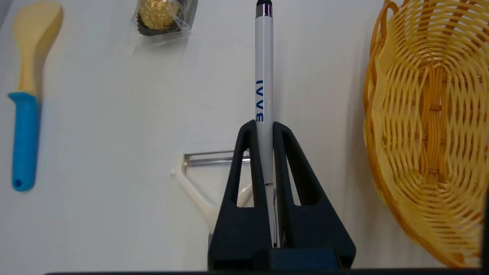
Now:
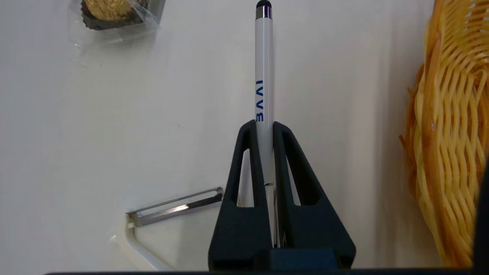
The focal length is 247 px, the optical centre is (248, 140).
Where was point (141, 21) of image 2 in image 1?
[179, 30]
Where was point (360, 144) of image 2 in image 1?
[336, 120]
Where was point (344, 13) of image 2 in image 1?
[330, 23]
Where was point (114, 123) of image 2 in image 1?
[158, 103]
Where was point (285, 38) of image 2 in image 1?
[284, 42]
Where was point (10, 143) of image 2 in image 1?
[86, 116]
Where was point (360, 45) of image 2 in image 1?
[340, 47]
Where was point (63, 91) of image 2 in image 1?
[122, 79]
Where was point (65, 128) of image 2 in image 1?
[124, 105]
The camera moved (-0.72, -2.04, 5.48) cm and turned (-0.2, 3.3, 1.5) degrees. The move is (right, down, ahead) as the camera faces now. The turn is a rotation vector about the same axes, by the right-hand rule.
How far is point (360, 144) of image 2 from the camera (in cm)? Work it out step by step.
Match in image 1: (336, 120)
Lens distortion: small
Without the rotation = (336, 120) rotated by (0.2, -3.3, -1.5) degrees = (320, 117)
Shift in x = 320 − 360 = -40 px
Pixels from centre = 320 − 248 = 72 px
Depth = (focal length × move right − pixels from centre × move ahead) / shift = (247 × (-0.72) − 72 × 5.48) / (-40) = (-177.84 − 394.56) / (-40) = -572.4 / (-40) = 14.3 cm
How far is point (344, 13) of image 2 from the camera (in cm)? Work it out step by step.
Match in image 1: (330, 23)
Lens distortion: small
Without the rotation = (330, 23) rotated by (0.2, -3.3, -1.5) degrees = (312, 22)
Shift in x = 312 − 344 = -32 px
Pixels from centre = 312 − 248 = 64 px
Depth = (focal length × move right − pixels from centre × move ahead) / shift = (247 × (-0.72) − 64 × 5.48) / (-32) = (-177.84 − 350.72) / (-32) = -528.56 / (-32) = 16.5 cm
